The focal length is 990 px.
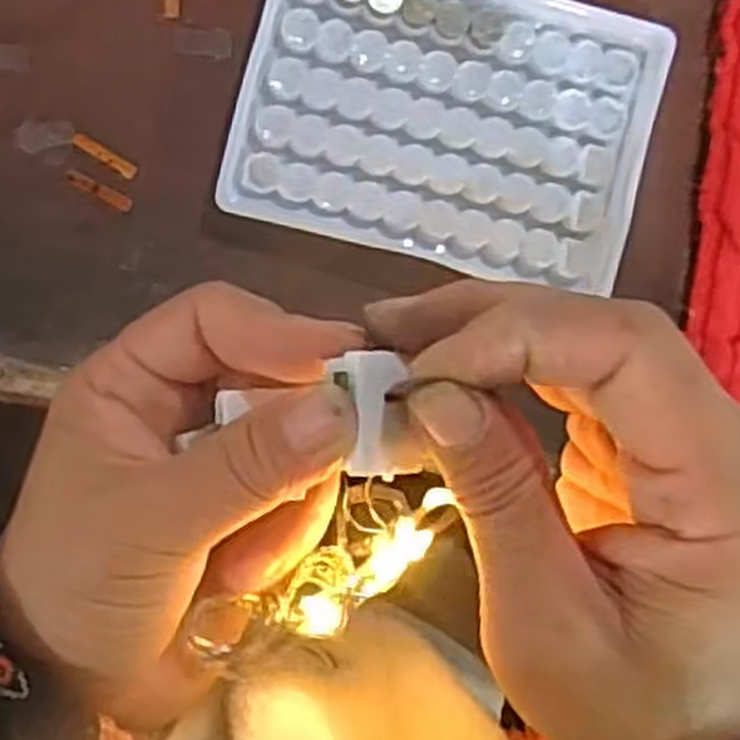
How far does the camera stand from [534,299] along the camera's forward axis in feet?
0.673

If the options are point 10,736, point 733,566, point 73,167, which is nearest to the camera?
point 733,566

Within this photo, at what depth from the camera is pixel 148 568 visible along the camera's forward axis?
0.698 feet

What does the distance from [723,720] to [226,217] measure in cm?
19.6

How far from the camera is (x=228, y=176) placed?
0.307 metres

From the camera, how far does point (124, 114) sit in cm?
30.6

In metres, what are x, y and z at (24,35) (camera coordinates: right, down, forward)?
(-0.109, -0.106, 0.300)

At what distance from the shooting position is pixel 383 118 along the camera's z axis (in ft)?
1.052

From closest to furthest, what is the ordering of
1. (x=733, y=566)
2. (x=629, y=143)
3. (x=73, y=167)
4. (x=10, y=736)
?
(x=733, y=566)
(x=10, y=736)
(x=73, y=167)
(x=629, y=143)

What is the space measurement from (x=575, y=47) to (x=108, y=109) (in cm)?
15.3

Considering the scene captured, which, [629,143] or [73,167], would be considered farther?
[629,143]

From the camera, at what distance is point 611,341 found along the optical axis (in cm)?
19.5

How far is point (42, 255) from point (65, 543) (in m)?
0.115

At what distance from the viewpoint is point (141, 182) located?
30.7cm

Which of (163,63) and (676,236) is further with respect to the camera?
(676,236)

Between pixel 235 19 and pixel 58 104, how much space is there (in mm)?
63

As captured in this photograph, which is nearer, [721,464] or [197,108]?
[721,464]

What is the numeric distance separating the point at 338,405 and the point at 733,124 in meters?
0.204

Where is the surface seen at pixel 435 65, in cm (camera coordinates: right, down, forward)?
(2.0, -9.8, 32.2)

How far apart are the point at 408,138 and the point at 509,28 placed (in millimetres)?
49

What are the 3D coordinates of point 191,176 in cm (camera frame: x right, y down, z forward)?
(-5.7, -6.2, 30.9)

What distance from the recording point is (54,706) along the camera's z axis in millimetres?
221

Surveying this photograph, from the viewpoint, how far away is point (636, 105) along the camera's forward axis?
0.334 m
